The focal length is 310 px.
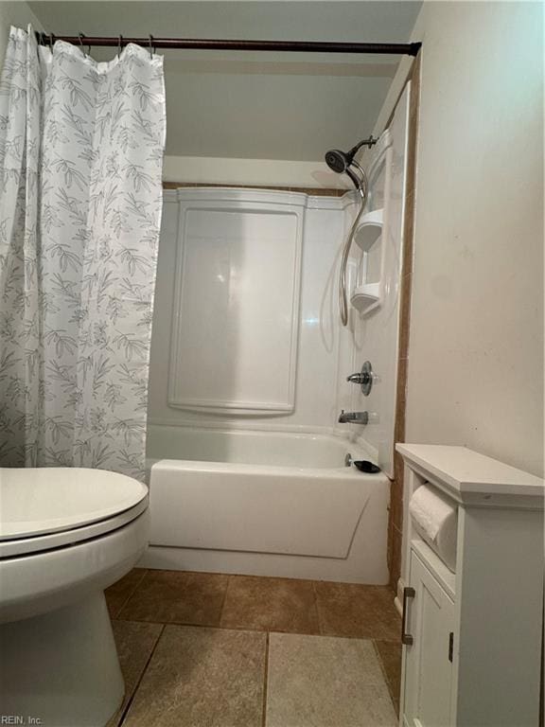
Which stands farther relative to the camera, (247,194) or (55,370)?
(247,194)

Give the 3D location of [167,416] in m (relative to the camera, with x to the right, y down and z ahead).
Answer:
(-0.62, 0.31, 1.87)

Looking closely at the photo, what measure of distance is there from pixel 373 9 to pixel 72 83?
103 cm

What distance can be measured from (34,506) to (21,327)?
2.26 ft

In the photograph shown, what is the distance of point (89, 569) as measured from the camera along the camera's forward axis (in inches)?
21.1

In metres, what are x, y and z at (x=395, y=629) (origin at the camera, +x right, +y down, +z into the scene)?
(0.35, 0.76, 0.89)

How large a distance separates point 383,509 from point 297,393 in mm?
871

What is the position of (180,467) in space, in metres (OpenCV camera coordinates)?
(-0.33, 0.37, 1.10)

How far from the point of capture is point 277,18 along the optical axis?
109cm

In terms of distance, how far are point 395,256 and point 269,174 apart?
1.11 meters

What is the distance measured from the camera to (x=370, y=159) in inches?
60.9

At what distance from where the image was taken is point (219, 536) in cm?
110

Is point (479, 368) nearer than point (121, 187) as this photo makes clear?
Yes

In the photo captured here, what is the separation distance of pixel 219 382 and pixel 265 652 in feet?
4.14

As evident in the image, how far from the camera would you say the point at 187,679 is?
712 millimetres

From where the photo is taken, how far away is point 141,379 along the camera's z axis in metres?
1.02

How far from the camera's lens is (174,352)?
73.6 inches

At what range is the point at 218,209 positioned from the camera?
186 cm

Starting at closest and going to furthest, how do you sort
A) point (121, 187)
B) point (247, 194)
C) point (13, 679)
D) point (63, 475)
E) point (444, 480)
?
point (444, 480) < point (13, 679) < point (63, 475) < point (121, 187) < point (247, 194)

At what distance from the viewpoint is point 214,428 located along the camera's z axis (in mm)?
1842

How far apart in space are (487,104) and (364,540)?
4.10 feet

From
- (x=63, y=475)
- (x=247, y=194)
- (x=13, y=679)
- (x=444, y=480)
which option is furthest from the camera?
(x=247, y=194)

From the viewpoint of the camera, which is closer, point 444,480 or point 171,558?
point 444,480
